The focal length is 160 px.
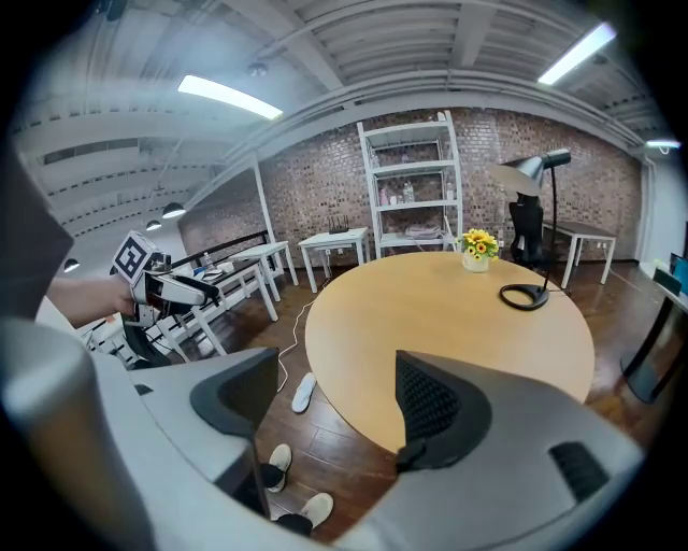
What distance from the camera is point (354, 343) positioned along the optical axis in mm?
428

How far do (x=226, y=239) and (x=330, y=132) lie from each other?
371.8 centimetres

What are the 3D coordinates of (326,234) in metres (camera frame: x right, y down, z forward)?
(-0.233, -0.555, 2.422)

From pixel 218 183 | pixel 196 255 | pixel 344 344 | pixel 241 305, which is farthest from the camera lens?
pixel 218 183

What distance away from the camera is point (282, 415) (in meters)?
0.830

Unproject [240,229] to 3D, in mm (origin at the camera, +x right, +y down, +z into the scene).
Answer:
(-2499, -1008, 3577)

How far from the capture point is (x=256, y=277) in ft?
5.365

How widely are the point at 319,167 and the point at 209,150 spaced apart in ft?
7.816

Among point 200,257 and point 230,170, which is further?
point 230,170

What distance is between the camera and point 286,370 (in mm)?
1190

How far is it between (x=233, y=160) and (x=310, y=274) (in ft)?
10.033

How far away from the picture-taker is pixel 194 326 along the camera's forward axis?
1.793m

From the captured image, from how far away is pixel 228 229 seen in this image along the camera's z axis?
3734mm

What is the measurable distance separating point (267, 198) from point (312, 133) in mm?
1535

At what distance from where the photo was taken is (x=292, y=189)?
277.8cm

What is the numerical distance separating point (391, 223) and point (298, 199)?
1729mm

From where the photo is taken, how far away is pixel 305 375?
1.138 meters

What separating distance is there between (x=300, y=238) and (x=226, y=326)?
2.013 metres

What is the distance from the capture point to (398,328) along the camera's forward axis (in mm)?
447

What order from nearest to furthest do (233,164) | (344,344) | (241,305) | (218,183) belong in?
(344,344), (241,305), (233,164), (218,183)

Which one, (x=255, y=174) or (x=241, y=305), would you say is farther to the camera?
(x=255, y=174)

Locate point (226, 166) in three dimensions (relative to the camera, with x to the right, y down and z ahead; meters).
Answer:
(-2.616, -2.369, 2.855)

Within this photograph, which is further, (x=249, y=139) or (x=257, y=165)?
(x=257, y=165)
